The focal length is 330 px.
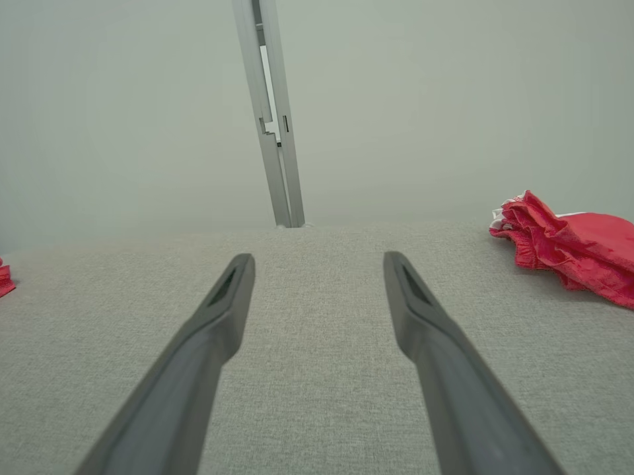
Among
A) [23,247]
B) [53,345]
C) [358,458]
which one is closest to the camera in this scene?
[358,458]

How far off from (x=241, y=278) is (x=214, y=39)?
0.719m

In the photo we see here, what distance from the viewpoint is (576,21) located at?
577 mm

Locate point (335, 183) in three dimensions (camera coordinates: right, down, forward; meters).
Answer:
(0.042, -0.128, 0.767)

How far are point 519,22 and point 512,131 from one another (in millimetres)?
199

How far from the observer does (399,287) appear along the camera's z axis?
92mm

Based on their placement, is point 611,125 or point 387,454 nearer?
point 387,454

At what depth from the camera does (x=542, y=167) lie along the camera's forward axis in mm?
703

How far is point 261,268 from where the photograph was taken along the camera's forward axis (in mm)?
387

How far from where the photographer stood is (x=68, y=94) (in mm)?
728

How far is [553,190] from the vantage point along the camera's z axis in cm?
72.4

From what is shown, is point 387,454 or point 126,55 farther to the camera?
point 126,55

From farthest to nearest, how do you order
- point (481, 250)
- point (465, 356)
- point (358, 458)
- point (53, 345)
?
point (481, 250) > point (53, 345) > point (358, 458) > point (465, 356)

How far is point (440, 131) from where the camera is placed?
0.689 metres

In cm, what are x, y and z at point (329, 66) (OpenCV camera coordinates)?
(2.4, -34.5, 65.4)

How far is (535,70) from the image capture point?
2.039ft

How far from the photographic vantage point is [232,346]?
0.086 m

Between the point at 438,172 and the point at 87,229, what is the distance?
37.54 inches

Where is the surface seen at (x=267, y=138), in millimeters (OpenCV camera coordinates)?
(-112, -224, 736)

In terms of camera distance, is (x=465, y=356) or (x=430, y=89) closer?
(x=465, y=356)

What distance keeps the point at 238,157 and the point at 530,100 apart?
2.048ft

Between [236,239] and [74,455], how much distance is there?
1.018 feet

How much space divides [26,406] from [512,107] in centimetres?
84.7
